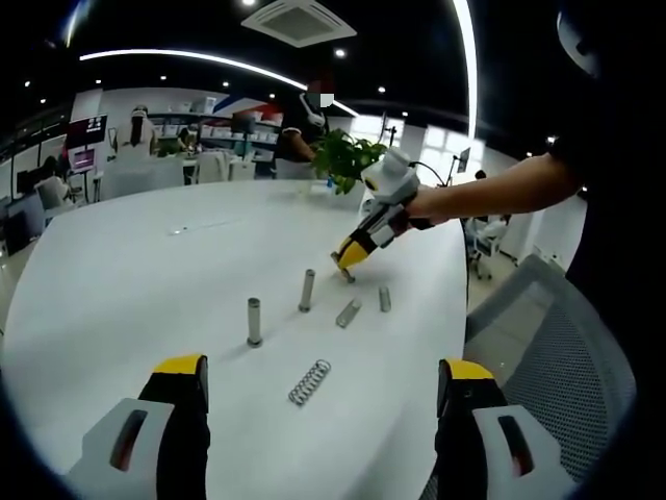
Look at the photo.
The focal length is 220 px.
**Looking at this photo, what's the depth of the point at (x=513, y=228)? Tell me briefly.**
Estimated at 3728 millimeters.

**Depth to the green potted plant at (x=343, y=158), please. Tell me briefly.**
Depth: 809 millimeters.

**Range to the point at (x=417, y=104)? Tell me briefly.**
About 3595 millimeters from the camera.

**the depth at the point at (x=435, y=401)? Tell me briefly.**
173 millimeters from the camera.

